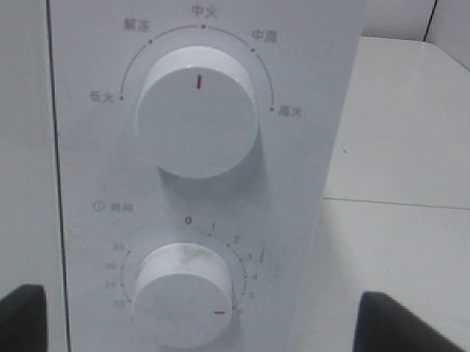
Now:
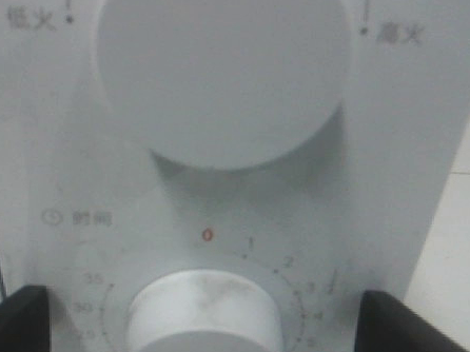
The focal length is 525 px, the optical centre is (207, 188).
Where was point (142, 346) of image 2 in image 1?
[147, 283]
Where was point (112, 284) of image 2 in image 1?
[129, 250]
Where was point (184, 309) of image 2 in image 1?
[173, 263]
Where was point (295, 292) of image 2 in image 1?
[240, 260]
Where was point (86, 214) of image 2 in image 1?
[119, 205]
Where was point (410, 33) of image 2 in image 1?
[295, 111]
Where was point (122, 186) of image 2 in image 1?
[141, 188]
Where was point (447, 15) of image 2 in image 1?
[313, 105]
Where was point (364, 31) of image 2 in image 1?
[271, 109]
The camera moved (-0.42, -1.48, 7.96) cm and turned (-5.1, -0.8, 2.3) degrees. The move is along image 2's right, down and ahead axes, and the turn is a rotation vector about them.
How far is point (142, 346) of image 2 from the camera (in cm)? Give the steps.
Match in image 1: (147, 283)
Lens distortion: small
Corrected for the turn = (147, 283) rotated by (5.1, 0.8, -2.3) degrees = (158, 237)
Parallax in y = 237 - 346 = -109 px
Pixels from centre = 237 - 188 = 49 px
Depth = (focal length * move down - pixels from centre * move ahead) / parallax = (525 * (-1.48) - 49 * 7.96) / (-109) = (-777 - 390.04) / (-109) = -1167.04 / (-109) = 10.7 cm
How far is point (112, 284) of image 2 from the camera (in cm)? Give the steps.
Match in image 1: (129, 250)
Lens distortion: small
Corrected for the turn = (129, 250) rotated by (5.1, 0.8, -2.3) degrees = (139, 206)
Parallax in y = 206 - 284 = -78 px
Pixels from centre = 206 - 188 = 18 px
Depth = (focal length * move down - pixels from centre * move ahead) / parallax = (525 * (-1.48) - 18 * 7.96) / (-78) = (-777 - 143.28) / (-78) = -920.28 / (-78) = 11.8 cm
